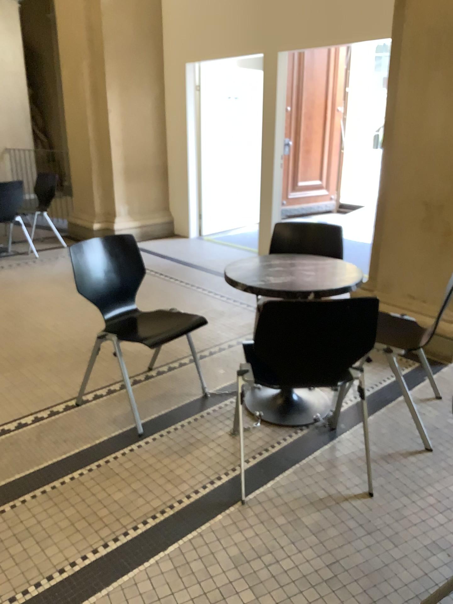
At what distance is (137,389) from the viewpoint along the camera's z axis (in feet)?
8.95

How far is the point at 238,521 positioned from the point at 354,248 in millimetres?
2036

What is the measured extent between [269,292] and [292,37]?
11.6 ft

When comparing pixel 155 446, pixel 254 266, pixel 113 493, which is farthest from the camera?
pixel 254 266

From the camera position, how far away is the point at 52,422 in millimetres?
2443

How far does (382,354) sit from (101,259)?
5.61 ft

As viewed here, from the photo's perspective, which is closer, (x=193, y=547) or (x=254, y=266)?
(x=193, y=547)

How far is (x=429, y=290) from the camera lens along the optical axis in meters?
3.17

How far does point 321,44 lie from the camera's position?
447cm

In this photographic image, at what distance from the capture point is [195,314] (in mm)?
3797

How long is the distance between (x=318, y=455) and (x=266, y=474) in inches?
10.4

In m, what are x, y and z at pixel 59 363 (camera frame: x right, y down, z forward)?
(-1.01, 0.38, 3.05)

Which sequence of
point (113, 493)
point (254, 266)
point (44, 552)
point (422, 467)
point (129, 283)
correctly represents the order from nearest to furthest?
point (44, 552) → point (113, 493) → point (422, 467) → point (254, 266) → point (129, 283)

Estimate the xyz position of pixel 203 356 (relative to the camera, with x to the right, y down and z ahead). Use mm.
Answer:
(-150, 344, 3107)

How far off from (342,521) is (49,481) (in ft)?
3.79

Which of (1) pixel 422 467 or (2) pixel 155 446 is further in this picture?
(2) pixel 155 446

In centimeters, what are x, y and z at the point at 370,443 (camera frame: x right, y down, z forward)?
(64, 65, 228)

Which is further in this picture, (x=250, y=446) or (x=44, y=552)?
(x=250, y=446)

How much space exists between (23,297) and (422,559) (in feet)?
11.6

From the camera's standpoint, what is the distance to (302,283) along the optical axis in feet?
7.18

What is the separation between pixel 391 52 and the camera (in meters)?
3.16

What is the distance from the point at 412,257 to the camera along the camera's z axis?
3189 mm

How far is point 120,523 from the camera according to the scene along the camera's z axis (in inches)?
71.9
